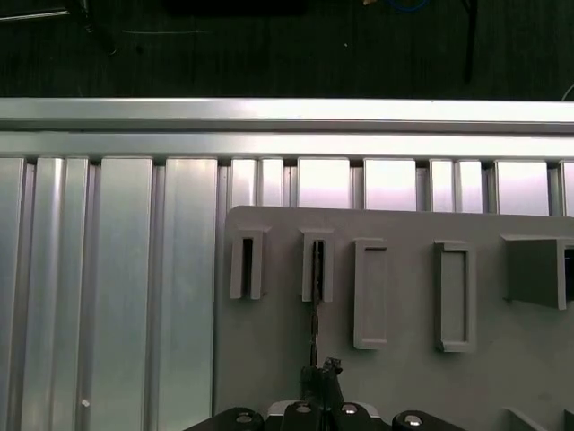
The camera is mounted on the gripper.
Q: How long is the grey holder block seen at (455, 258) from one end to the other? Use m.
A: 0.058 m
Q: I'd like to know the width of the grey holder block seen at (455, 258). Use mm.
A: 20 mm
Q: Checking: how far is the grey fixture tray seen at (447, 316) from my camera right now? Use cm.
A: 19.0 cm
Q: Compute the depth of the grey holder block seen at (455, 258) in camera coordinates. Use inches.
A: 7.6 in
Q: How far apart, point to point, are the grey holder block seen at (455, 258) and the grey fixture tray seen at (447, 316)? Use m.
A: 0.032 m
